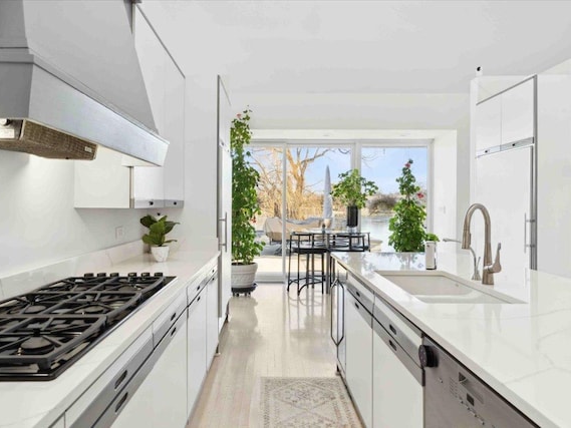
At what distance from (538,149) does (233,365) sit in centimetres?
317

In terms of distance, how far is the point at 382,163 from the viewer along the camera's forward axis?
7.03 meters

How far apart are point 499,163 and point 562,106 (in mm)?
743

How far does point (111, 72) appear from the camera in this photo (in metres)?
1.51

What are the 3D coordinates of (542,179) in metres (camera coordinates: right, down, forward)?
(2.22, -0.29, 3.62)

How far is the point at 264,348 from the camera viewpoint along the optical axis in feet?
12.3

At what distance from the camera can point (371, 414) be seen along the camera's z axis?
6.56 ft

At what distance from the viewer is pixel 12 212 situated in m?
1.73

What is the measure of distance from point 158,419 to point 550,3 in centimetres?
449

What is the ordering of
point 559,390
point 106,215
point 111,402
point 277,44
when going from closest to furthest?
point 559,390, point 111,402, point 106,215, point 277,44

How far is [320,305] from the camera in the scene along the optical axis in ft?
17.5

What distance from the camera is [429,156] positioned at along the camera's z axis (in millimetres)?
7029

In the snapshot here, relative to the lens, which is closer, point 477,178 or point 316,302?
point 477,178

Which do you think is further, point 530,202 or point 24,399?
point 530,202

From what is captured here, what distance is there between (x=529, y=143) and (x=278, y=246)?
13.6ft

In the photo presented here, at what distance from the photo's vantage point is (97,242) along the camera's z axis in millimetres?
2580

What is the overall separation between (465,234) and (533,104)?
2534mm

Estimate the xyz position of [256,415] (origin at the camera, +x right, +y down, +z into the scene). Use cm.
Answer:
(-18, 124, 257)

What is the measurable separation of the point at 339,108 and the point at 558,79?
2.93 m

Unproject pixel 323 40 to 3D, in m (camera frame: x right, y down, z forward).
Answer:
(0.39, -1.78, 4.26)

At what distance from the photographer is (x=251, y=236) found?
5.57 metres

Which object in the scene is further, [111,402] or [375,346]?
[375,346]

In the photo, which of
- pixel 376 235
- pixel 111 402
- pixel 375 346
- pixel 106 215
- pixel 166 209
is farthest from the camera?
pixel 376 235
